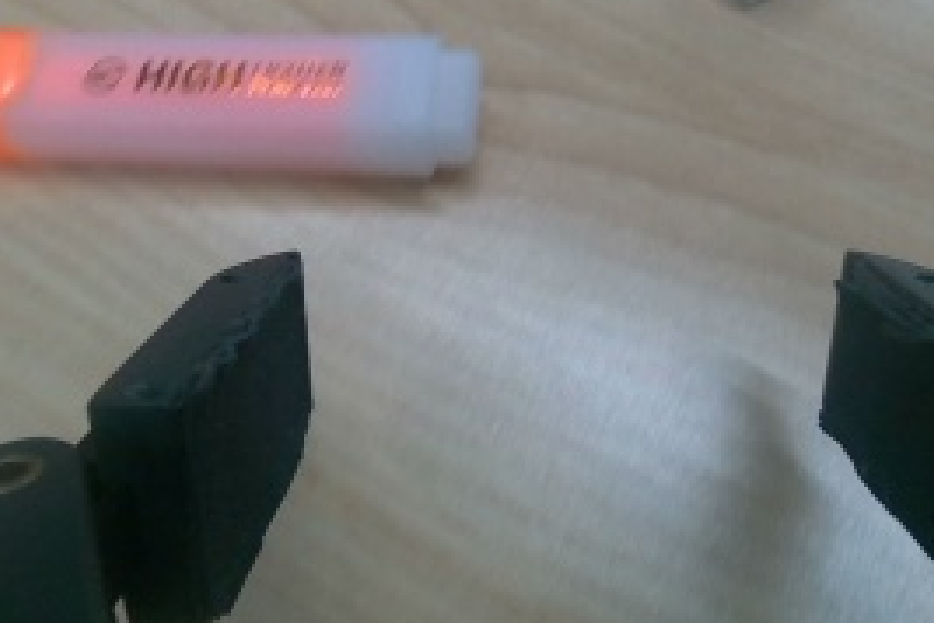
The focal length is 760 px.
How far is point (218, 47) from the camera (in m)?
0.13
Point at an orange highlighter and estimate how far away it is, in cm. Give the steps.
Position in the image: (141, 99)
Opposite edges: (133, 164), (136, 38)
Size in pixels = sqrt((136 - 133)^2 + (164 - 38)^2) = 126 px
Physical size: about 2.3 cm
Depth = focal length * physical size / size in pixels = 760 * 2.3 / 126 = 13.9 cm
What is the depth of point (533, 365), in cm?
12.1
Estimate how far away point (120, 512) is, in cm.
6.4
